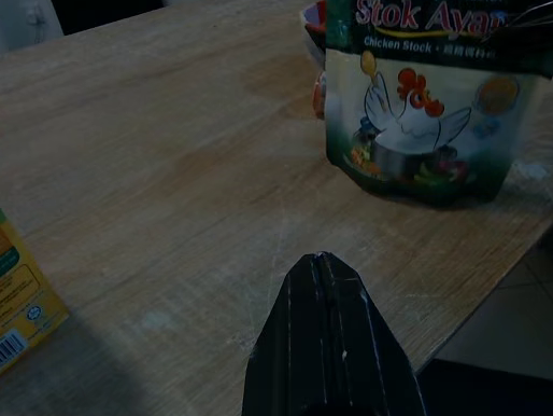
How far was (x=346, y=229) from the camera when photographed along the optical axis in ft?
0.936

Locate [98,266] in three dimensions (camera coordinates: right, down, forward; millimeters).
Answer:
(-116, 38, 277)

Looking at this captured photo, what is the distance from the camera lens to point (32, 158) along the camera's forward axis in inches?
15.22

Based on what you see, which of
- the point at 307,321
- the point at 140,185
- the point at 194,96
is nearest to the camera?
the point at 307,321

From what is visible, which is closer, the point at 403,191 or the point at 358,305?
the point at 358,305

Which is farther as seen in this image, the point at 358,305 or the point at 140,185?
the point at 140,185

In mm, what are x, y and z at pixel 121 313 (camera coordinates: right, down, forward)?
(-91, 61, 248)

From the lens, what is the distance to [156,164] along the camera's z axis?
1.179 feet

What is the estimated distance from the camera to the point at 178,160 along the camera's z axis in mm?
363

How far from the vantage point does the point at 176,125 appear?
0.410 meters

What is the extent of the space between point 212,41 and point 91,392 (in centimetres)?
49.5

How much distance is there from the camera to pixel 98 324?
0.800ft

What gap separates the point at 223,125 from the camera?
1.320 ft

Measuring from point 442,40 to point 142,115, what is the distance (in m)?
0.301

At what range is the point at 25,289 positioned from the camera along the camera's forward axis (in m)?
0.223

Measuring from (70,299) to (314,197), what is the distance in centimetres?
17.5

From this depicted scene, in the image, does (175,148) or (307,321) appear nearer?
(307,321)

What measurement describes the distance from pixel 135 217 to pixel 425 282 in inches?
8.01

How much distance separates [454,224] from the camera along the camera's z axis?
280 mm

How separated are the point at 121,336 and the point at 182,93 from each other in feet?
0.994

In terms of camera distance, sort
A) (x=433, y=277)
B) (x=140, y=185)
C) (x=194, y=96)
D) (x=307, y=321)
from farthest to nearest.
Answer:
(x=194, y=96) > (x=140, y=185) > (x=433, y=277) > (x=307, y=321)

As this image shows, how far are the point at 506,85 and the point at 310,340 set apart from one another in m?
0.225

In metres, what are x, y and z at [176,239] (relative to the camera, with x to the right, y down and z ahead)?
(-0.067, 0.021, 0.289)
